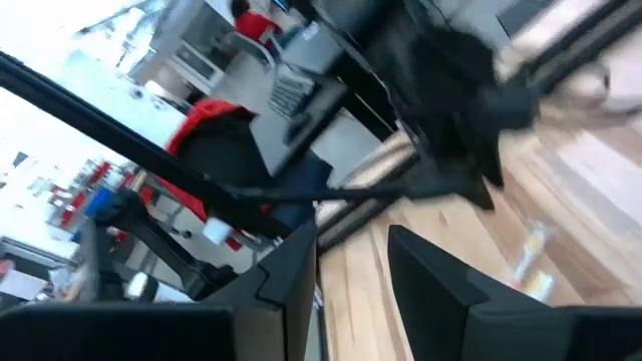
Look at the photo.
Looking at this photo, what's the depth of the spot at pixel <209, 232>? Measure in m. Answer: 1.481 meters
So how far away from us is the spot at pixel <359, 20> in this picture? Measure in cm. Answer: 29.2 centimeters
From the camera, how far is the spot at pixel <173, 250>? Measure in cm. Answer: 75.9 centimeters
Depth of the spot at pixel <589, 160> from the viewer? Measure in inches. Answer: 15.9 inches
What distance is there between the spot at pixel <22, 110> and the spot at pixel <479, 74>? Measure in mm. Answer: 5992 millimeters
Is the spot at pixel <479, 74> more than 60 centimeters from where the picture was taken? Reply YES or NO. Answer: NO
